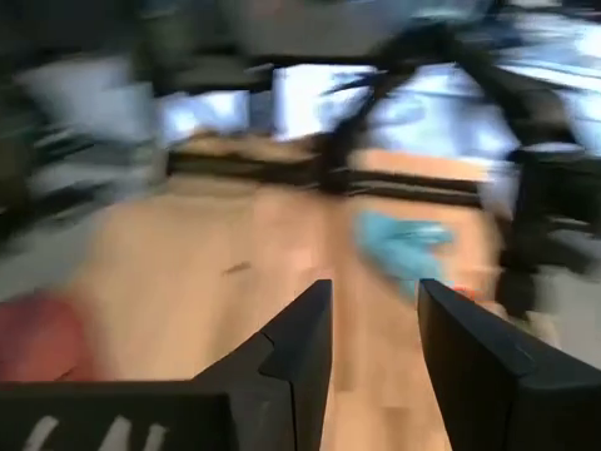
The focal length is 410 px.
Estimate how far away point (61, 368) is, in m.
0.336
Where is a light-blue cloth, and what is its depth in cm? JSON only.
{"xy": [403, 244], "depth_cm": 78.3}
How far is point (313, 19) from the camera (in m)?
1.261
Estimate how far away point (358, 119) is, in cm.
75.6
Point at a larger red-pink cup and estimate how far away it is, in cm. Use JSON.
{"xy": [21, 338], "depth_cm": 32.4}
